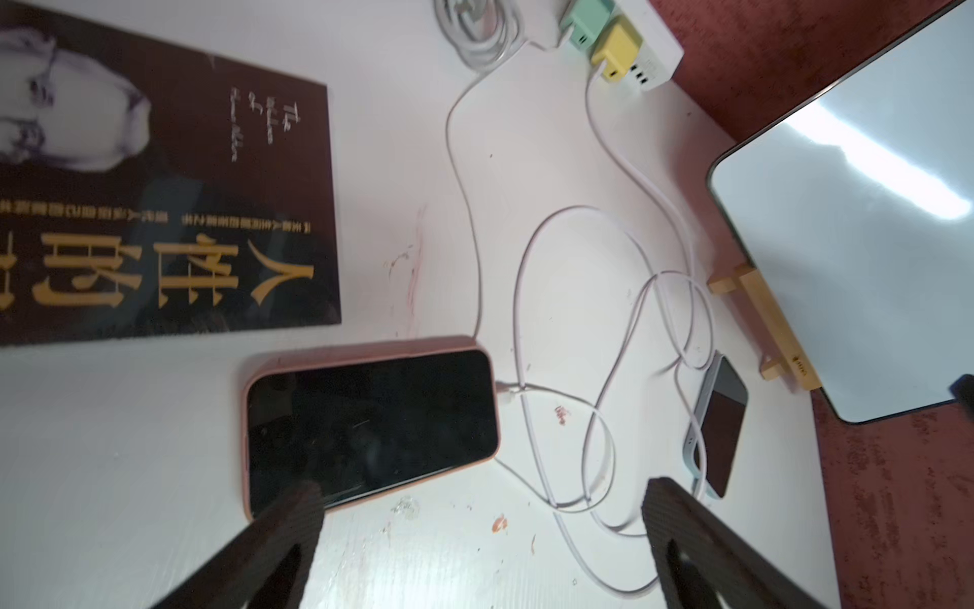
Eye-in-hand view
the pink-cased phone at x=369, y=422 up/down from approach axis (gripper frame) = down by 6 centimetres
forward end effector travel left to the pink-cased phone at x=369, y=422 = 9 centimetres
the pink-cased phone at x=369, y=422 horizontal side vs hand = left
